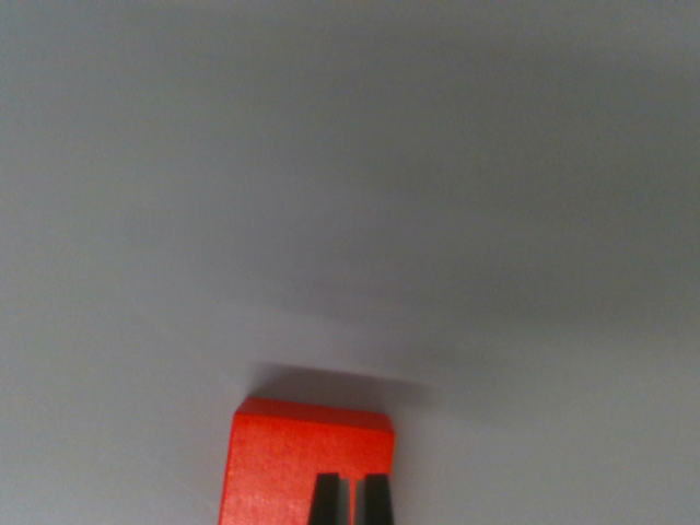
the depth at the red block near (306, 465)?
~18.0cm
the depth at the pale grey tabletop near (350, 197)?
~19.9cm
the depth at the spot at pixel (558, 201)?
~20.1cm
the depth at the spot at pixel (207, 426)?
~19.9cm
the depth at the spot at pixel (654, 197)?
~20.1cm
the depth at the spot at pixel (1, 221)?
~19.7cm
